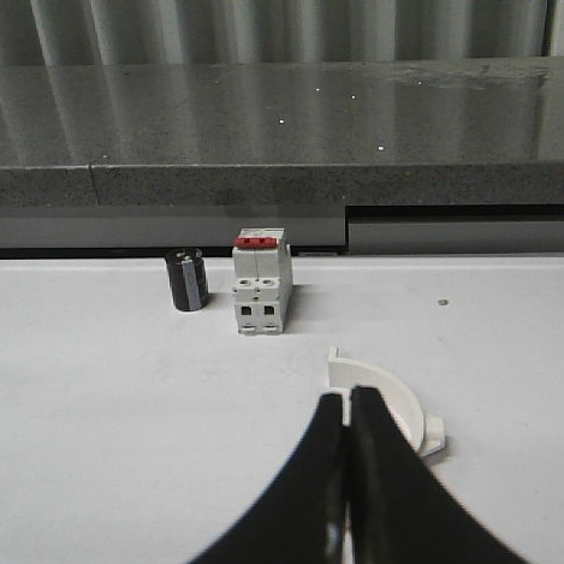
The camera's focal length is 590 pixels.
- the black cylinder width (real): 0.03 metres
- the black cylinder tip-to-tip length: 0.05 metres
